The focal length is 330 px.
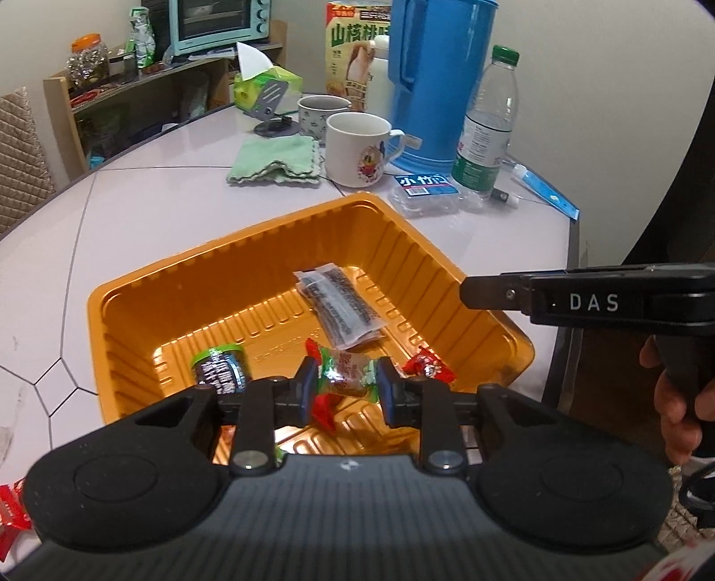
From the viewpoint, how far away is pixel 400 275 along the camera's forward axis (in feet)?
0.97

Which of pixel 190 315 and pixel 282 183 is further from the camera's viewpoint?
pixel 282 183

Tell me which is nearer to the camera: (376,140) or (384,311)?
(384,311)

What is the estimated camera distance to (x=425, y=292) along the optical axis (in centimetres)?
27.8

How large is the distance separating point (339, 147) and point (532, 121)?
0.76 m

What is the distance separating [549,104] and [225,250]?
96.5 cm

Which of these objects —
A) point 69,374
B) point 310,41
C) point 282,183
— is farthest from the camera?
point 310,41

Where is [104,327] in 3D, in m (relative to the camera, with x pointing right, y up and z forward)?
(-0.173, -0.032, 0.189)

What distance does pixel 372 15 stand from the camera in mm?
466

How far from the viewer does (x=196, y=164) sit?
462mm

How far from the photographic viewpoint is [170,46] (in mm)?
804

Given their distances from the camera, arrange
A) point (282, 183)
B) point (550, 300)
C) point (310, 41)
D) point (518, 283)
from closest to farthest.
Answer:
point (550, 300)
point (518, 283)
point (282, 183)
point (310, 41)

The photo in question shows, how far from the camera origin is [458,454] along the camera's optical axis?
0.197ft

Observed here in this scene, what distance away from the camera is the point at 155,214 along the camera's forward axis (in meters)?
0.37

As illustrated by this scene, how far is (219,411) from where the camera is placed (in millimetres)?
90

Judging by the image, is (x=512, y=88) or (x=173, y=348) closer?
(x=173, y=348)

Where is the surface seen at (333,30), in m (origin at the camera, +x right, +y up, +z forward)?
(-0.028, 0.467, 0.489)

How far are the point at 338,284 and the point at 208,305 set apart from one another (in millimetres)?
115

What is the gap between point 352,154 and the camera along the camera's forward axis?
0.39m

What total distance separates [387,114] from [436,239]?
0.27m

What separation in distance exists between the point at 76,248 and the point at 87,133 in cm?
100.0

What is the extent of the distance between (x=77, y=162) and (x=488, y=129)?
1.09 meters

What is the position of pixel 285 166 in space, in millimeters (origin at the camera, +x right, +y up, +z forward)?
(-82, 152, 413)
